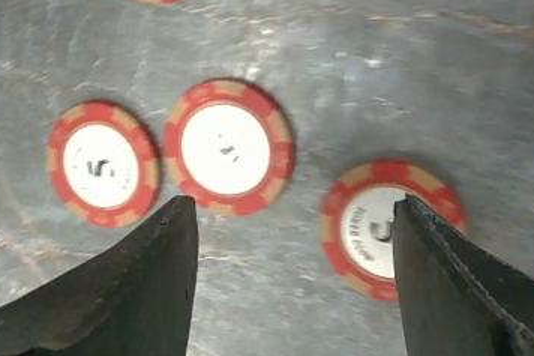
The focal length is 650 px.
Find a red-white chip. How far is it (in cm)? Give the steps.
Pixel: (104, 158)
Edges: (102, 102), (102, 226)
Span in pixels = 226 - 102 = 124 px
Actual span: about 3.9 cm
Depth = focal length * actual span / span in pixels = 650 * 3.9 / 124 = 20.4 cm
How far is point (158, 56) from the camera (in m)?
0.189
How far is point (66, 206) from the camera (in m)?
0.211
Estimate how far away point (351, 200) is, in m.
0.179
